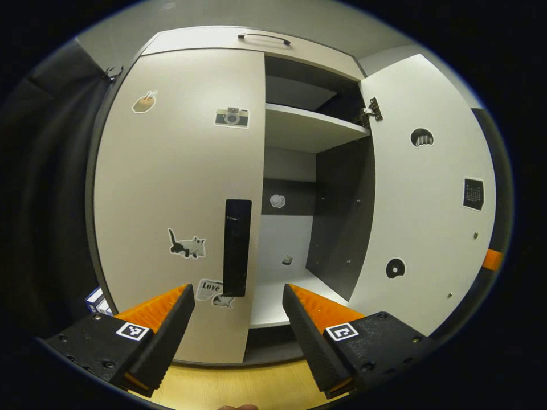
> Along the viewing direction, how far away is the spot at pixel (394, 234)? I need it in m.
~0.27 meters
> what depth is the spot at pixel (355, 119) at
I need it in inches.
~14 inches
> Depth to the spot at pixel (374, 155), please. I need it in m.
~0.33 meters
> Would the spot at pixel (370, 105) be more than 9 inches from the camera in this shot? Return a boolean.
true
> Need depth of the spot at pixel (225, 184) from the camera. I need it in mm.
~226 millimeters
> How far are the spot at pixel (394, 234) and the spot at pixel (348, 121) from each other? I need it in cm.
~32 centimeters
